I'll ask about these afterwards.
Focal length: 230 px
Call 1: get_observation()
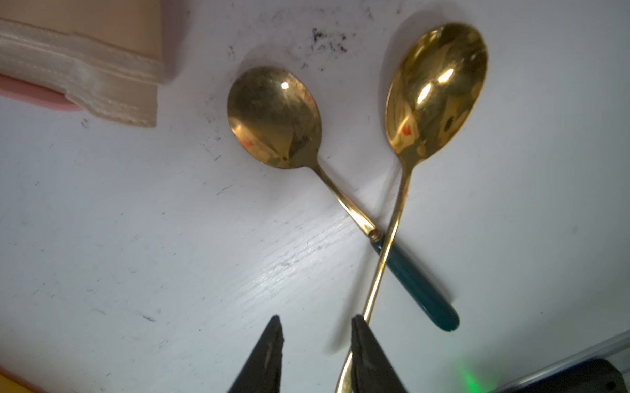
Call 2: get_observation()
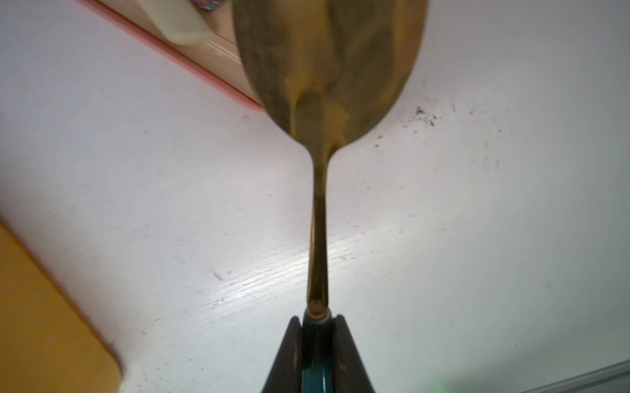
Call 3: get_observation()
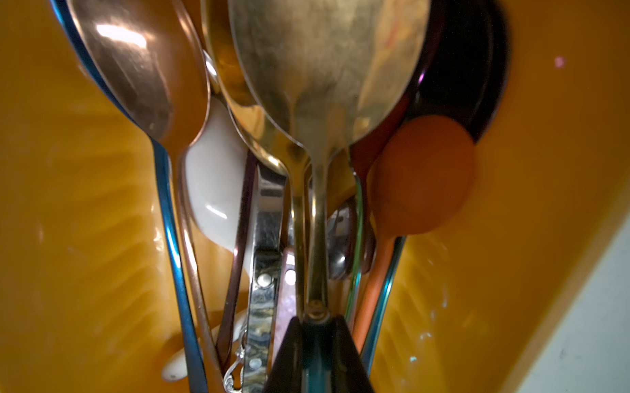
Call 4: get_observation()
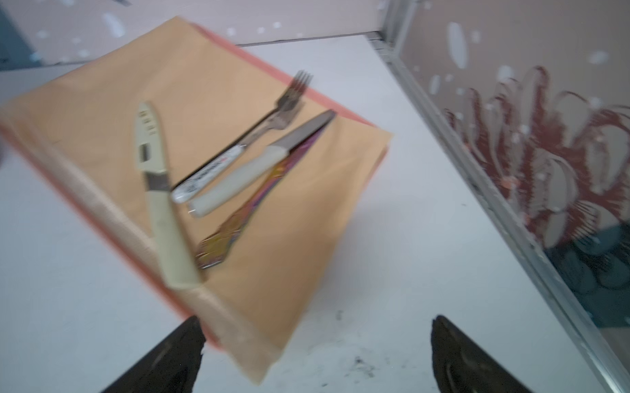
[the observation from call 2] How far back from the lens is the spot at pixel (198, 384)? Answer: About 22 cm.
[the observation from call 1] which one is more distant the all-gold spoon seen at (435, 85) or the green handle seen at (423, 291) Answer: The green handle.
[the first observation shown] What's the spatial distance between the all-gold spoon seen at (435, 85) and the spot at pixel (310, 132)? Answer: About 6 cm.
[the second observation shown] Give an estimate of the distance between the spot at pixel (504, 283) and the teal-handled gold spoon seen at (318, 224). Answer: About 20 cm.
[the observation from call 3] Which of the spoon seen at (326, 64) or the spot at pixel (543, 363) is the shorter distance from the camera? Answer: The spoon seen at (326, 64).
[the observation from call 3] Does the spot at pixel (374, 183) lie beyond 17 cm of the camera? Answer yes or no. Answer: No.
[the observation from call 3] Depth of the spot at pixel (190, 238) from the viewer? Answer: About 10 cm.
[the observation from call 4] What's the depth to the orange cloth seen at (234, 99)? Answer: About 30 cm.
